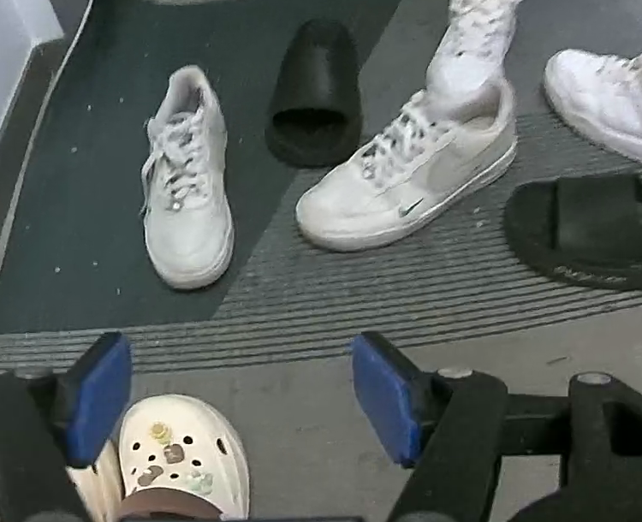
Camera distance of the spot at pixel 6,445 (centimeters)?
7.2 centimeters or so.
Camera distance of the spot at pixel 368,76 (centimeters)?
It's about 87.0 centimeters away.
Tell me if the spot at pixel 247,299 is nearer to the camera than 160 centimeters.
yes
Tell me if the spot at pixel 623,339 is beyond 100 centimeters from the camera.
no
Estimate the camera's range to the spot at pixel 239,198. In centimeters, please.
Depth: 76.4 centimeters.
